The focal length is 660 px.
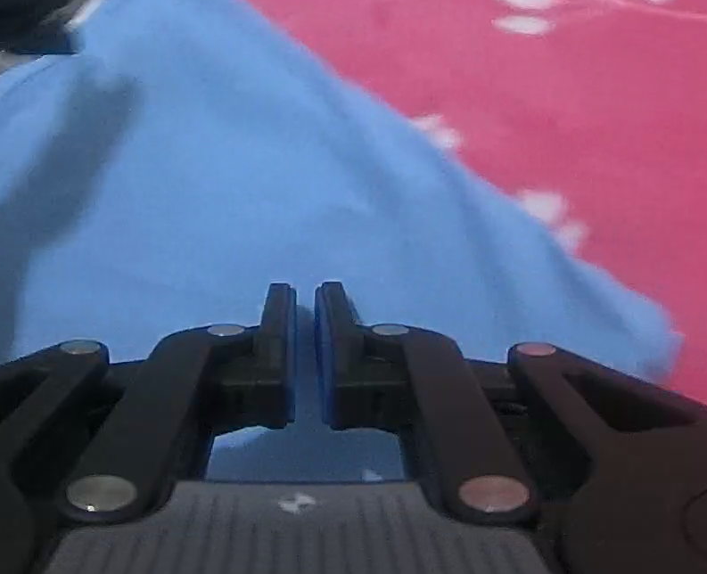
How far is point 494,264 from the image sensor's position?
16.8 cm

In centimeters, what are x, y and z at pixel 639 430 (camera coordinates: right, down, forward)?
(3.6, 1.9, 7.8)

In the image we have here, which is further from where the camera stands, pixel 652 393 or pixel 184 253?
pixel 184 253

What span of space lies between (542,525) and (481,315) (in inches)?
4.24

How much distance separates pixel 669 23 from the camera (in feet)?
0.66

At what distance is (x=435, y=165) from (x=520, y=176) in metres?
0.03

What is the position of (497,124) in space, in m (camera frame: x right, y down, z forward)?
(0.048, -0.052, 0.210)

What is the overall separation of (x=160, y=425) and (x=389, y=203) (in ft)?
0.40

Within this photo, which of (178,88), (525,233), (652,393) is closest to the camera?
(652,393)

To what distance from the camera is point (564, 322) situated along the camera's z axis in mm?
159

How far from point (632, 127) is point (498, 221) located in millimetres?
60

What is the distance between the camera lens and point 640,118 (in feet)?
0.62

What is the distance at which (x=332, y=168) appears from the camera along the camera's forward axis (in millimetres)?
194

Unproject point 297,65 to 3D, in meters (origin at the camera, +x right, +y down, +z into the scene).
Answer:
(-0.019, -0.074, 0.214)

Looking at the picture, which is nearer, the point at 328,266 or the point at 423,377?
the point at 423,377

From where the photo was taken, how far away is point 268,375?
96mm

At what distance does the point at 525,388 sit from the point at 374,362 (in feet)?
0.08

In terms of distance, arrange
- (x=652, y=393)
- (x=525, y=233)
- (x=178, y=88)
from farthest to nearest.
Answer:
(x=178, y=88)
(x=525, y=233)
(x=652, y=393)

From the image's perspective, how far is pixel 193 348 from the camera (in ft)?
0.31

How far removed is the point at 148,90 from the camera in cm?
24.4

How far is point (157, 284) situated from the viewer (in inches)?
7.93

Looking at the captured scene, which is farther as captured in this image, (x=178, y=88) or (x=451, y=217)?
(x=178, y=88)

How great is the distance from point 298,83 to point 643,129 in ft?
0.37
